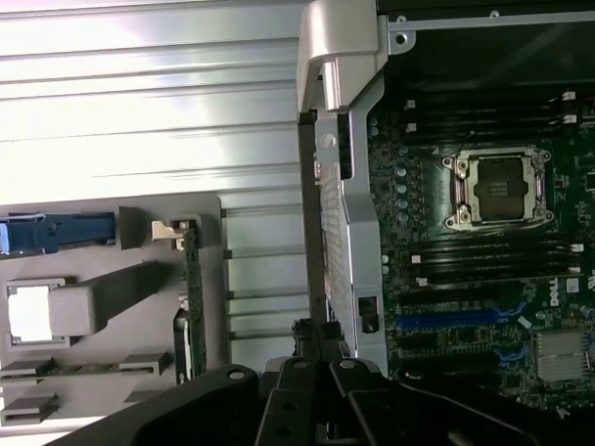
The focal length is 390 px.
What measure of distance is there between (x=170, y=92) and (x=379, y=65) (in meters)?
0.233

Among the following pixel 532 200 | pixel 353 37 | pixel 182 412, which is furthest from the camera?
pixel 532 200

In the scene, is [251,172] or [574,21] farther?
[251,172]

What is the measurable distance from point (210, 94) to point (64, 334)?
9.52 inches

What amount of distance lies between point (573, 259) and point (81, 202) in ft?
1.517

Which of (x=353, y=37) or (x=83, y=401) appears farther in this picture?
(x=83, y=401)

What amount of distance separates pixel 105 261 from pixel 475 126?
36.7 cm

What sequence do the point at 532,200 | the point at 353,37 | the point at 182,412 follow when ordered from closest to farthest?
the point at 182,412, the point at 353,37, the point at 532,200

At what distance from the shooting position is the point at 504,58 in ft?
0.906

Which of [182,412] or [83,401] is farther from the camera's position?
[83,401]

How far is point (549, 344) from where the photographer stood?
0.352 metres

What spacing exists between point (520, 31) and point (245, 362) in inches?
13.38

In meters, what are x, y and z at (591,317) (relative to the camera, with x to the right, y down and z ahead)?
(0.276, 0.089, 0.359)

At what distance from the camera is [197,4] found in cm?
36.2

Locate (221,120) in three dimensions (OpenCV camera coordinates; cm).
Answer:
(-7.2, -9.7, 36.6)

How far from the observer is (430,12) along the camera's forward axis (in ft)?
0.659

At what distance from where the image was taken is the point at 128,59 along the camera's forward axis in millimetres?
364

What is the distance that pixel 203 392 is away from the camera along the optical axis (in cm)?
9.2

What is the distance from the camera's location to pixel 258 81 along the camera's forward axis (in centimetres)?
36.5

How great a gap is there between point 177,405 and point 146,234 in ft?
0.995

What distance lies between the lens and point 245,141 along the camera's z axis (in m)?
0.367

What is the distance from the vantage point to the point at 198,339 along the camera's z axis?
1.020 ft

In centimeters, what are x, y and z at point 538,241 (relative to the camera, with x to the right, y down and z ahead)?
(22.3, 1.7, 35.5)
